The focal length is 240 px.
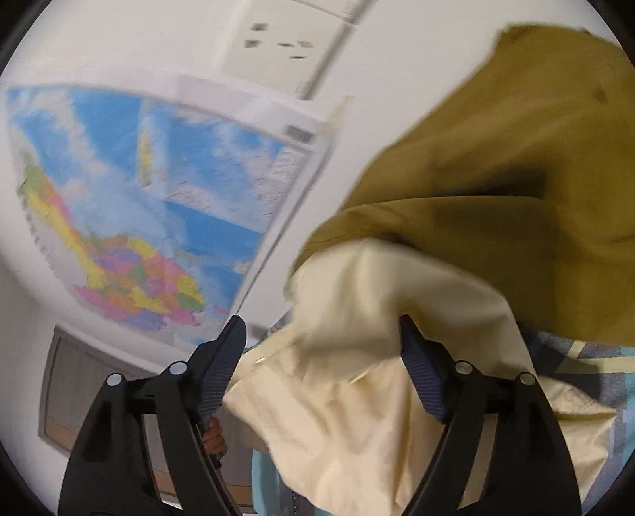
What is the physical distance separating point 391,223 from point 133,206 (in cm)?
34.2

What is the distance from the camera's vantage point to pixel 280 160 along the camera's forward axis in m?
0.24

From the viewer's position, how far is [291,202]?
28.5cm

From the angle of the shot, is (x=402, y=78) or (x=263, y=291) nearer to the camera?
(x=402, y=78)

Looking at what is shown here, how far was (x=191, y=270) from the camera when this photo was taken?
39.7cm

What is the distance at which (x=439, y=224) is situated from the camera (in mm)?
128

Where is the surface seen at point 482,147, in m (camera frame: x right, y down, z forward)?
(0.102, -0.068, 0.117)

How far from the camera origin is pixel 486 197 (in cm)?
10.5

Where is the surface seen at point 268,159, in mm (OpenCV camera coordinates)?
(-52, -102, 240)

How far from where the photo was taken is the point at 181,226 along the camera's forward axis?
31.3 centimetres

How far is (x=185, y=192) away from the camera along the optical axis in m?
0.27

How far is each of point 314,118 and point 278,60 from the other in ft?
0.22

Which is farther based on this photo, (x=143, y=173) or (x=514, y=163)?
(x=143, y=173)

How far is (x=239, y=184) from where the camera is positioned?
0.26 metres

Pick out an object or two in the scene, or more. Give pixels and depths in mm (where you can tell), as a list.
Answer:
- olive garment (516, 167): 91 mm
- cream garment (357, 357)

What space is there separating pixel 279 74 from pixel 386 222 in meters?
0.16

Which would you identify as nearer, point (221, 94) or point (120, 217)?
point (221, 94)
